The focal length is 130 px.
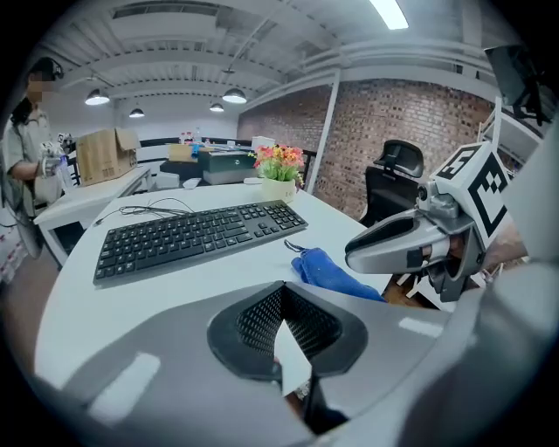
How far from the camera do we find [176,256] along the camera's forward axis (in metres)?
0.17

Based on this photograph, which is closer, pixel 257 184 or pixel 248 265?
pixel 248 265

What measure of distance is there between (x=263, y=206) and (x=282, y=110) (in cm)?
374.7

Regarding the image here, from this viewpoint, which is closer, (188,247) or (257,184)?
(188,247)

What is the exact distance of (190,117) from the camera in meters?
3.42

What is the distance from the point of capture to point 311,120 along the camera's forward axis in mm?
2235

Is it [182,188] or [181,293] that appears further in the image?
[182,188]

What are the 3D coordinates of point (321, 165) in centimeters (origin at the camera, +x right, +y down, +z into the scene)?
(76.9, -103.0, 228.0)

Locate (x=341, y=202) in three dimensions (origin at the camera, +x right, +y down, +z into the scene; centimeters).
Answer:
(105.5, -30.5, 212.6)

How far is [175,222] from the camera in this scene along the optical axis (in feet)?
0.73

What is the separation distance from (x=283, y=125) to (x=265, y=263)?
12.053 ft

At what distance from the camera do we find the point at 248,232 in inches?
10.02

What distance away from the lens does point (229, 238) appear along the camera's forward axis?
228 millimetres

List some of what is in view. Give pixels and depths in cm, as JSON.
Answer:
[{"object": "keyboard", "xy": [196, 235], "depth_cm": 21.4}, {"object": "cloth", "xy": [327, 271], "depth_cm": 16.1}]

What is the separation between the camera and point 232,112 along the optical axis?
14.181 feet

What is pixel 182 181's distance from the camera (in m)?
0.52

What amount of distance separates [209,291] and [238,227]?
0.13 metres

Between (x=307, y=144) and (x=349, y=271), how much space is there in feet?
9.30
